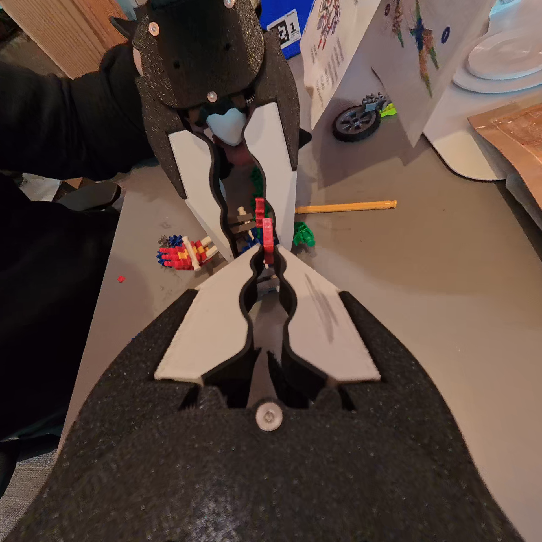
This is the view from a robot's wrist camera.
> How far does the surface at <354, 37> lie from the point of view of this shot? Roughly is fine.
0.12 meters.
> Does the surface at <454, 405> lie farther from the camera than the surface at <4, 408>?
No.
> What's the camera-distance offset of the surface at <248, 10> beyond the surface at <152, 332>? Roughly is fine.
0.05 meters.
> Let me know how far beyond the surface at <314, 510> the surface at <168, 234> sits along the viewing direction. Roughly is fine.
0.23 meters.
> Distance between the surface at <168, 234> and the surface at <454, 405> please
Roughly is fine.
0.29 meters.
